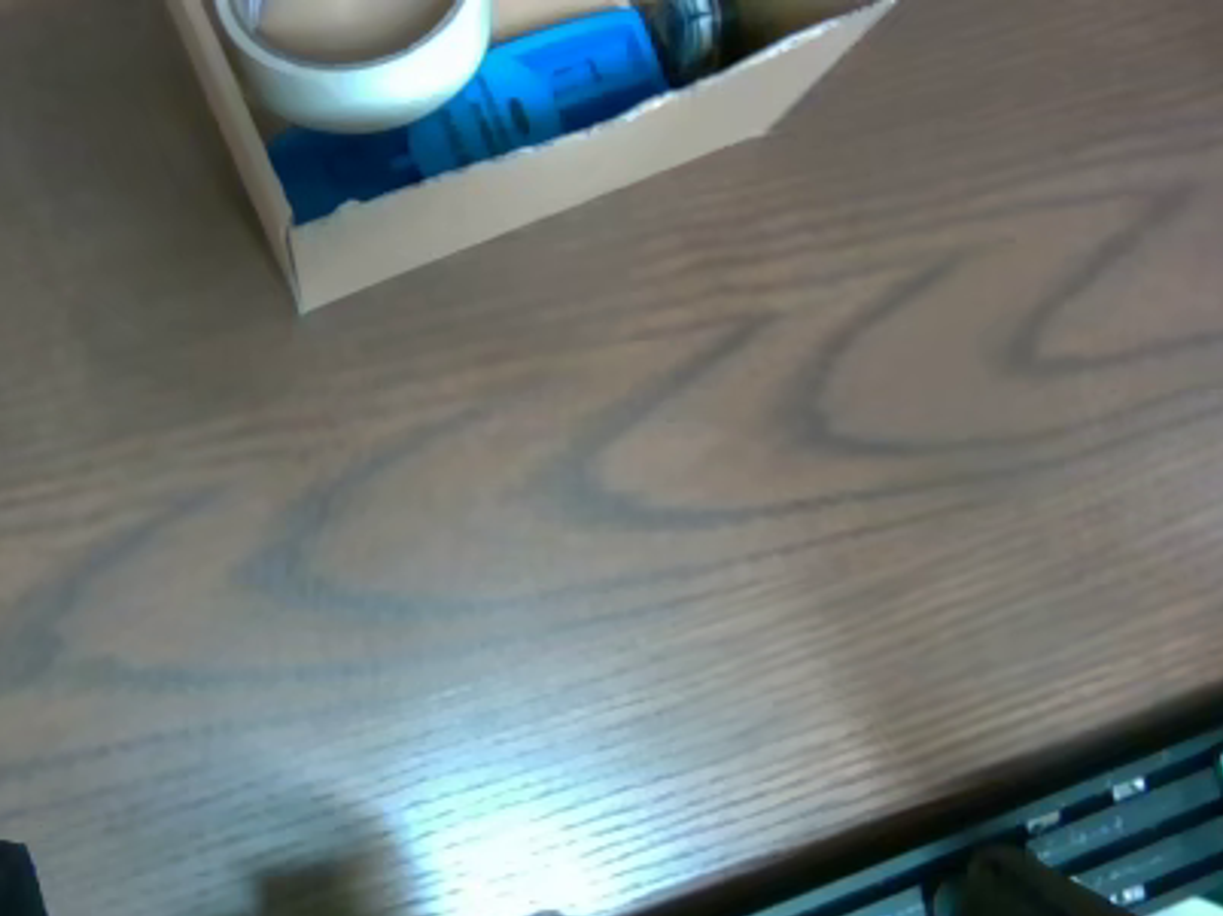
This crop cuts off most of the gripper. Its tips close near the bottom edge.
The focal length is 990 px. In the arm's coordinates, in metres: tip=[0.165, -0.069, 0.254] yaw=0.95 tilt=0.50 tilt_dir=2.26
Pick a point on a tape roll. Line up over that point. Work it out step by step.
Tape roll: at (363, 95)
Spot straight below the gripper: (378, 665)
Gap right in the image ~ -0.010 m
Gap up in the image ~ 0.186 m
Image right, in the arm's axes = (cos(yaw), sin(yaw)) = (cos(0.95), sin(0.95)) = (0.582, 0.813)
Image up, in the arm's axes = (-sin(yaw), cos(yaw)) = (-0.813, 0.582)
Move = gap right * image right + gap up * image up = -0.010 * (0.582, 0.813) + 0.186 * (-0.813, 0.582) = (-0.157, 0.100) m
Target = tip + move = (0.165, -0.069) + (-0.157, 0.100) = (0.008, 0.031) m
Length of the move = sqrt((-0.157)**2 + 0.100**2) = 0.186 m
Lined up already (within 0.02 m)? 0.186 >= 0.02, so no
